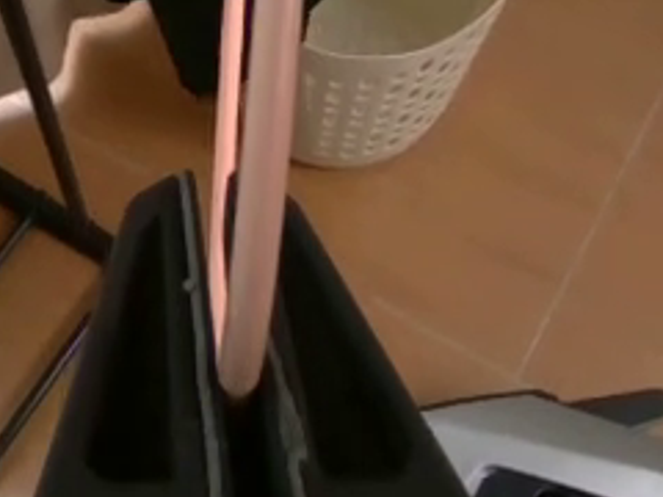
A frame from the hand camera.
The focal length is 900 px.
Compute the depth of the spot at pixel [614, 86] in camera coordinates.
(1) 8.8 ft
(2) 4.8 ft
=> (2) 4.8 ft
Work out how far the spot at pixel [418, 360] is from the spot at pixel [614, 86].
(1) 1.8 ft
(2) 2.6 ft
(3) 3.8 ft
=> (1) 1.8 ft
Please estimate how far the spot at pixel [120, 56] lies from the spot at pixel [56, 338].
(1) 0.8 ft
(2) 1.5 ft
=> (2) 1.5 ft
What is the direct line distance between the spot at pixel [606, 412] and the spot at pixel [526, 291]?
(1) 1.1 ft
(2) 0.6 ft
=> (1) 1.1 ft
Quick one: depth of the spot at pixel [606, 412]?
(1) 3.2 ft
(2) 1.7 ft
=> (1) 3.2 ft
Given the spot at pixel [56, 338] and the spot at pixel [327, 34], return the one farther from the camera.
(1) the spot at pixel [56, 338]
(2) the spot at pixel [327, 34]
=> (2) the spot at pixel [327, 34]
